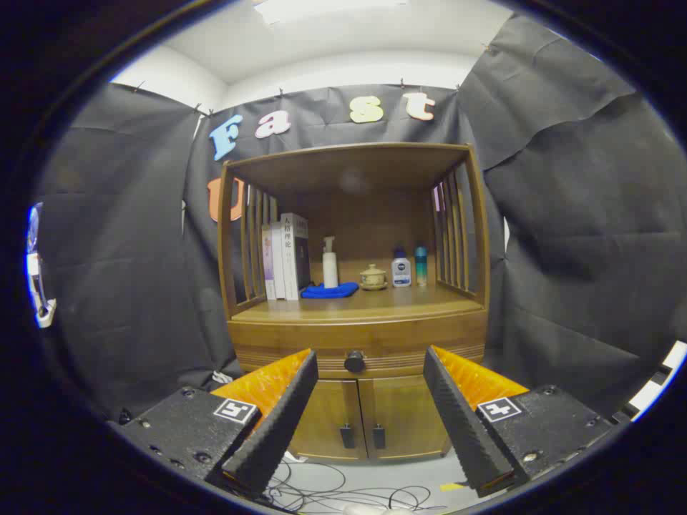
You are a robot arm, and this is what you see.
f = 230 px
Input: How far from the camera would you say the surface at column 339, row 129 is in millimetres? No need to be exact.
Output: 1116
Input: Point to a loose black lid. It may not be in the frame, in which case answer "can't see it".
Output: can't see it
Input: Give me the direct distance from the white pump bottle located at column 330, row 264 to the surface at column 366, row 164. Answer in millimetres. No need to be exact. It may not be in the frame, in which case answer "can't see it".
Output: 365
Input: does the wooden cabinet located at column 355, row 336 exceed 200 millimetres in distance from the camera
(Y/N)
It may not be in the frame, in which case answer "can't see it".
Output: Y.
